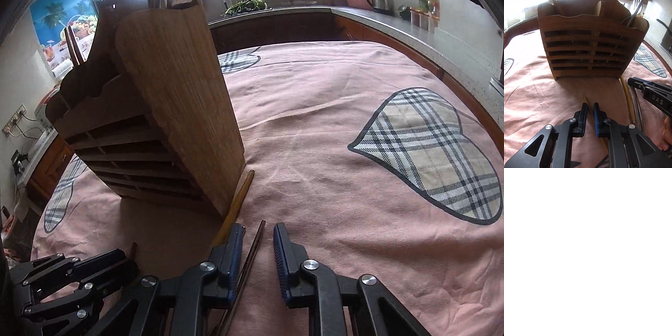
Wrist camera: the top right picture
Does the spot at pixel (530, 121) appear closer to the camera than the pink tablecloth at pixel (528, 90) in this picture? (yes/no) yes
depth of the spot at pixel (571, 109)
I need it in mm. 120 mm
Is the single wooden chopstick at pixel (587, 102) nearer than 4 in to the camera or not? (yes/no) no
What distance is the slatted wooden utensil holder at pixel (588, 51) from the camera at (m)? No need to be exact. 0.11 m
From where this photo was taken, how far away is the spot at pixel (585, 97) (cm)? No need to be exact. 13 cm
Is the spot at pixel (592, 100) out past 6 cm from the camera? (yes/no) yes
